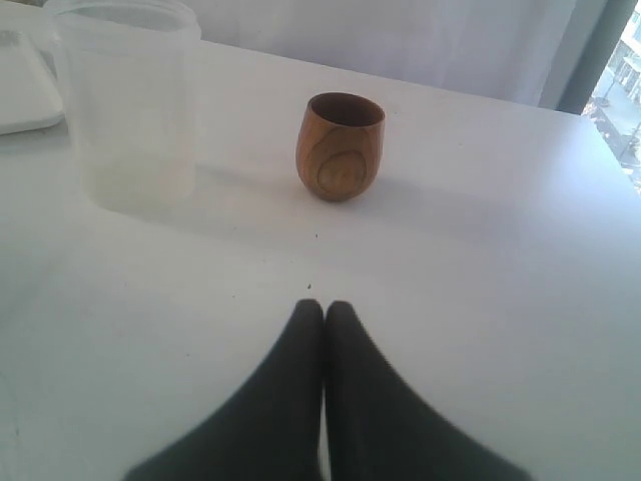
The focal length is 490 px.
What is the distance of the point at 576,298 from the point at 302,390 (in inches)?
14.24

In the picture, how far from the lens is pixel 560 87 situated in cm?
84.2

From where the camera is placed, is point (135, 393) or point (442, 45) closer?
point (135, 393)

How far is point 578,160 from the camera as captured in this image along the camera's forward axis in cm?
57.8

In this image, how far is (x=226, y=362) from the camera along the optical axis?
290 millimetres

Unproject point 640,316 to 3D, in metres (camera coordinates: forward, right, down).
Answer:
(0.371, 0.239, 0.073)

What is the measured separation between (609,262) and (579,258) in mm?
26

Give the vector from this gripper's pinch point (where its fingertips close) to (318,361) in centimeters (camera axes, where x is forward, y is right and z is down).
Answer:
(-2.9, -0.2, -0.7)

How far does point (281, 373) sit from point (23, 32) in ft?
2.386

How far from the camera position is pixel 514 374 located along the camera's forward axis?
0.311 meters

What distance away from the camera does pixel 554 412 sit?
292 mm

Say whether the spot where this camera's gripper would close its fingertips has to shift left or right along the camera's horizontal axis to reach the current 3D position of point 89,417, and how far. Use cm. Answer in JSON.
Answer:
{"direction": "left", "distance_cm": 11.8}

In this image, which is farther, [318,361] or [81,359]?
[81,359]

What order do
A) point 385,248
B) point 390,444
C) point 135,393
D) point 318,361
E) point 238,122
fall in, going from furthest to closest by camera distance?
point 238,122 → point 385,248 → point 135,393 → point 318,361 → point 390,444

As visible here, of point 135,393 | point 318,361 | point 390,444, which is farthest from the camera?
point 135,393

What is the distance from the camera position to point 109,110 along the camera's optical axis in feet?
1.086

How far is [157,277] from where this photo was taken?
0.339m

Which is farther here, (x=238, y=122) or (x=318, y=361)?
(x=238, y=122)

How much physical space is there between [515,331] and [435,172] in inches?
8.29

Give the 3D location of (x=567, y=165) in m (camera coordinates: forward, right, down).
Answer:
(0.564, 0.281, -0.059)

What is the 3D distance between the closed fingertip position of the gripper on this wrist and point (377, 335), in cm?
20.9

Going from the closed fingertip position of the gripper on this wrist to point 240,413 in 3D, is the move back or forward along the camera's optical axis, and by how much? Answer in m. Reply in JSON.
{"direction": "back", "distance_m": 0.049}

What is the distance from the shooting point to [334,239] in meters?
0.397

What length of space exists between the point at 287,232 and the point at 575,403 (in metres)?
0.226

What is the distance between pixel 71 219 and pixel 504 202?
381mm

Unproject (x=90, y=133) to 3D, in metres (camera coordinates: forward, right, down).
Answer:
(0.345, -0.159, -0.058)

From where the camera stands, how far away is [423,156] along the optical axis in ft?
1.758
